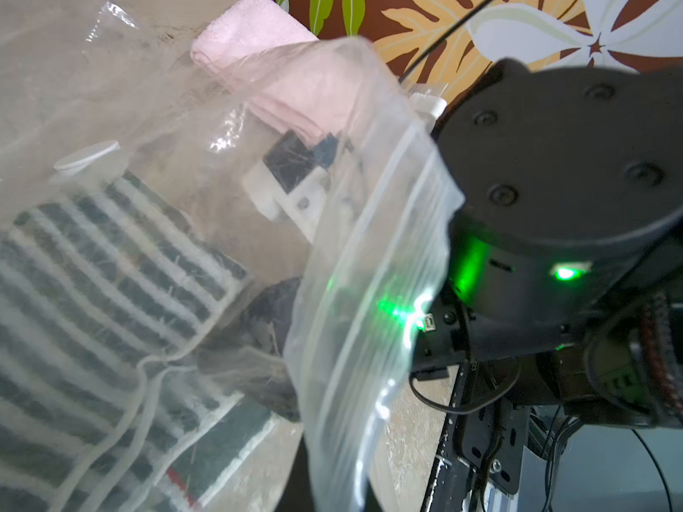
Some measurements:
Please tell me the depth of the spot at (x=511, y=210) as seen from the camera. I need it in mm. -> 72 mm
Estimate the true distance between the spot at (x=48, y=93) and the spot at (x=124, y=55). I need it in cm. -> 8.6 cm
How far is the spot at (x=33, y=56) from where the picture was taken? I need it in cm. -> 25.3 cm
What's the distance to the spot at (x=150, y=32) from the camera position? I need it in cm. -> 31.9 cm
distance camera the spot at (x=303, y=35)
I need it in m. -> 0.377 m
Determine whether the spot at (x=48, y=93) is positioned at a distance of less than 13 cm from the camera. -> No
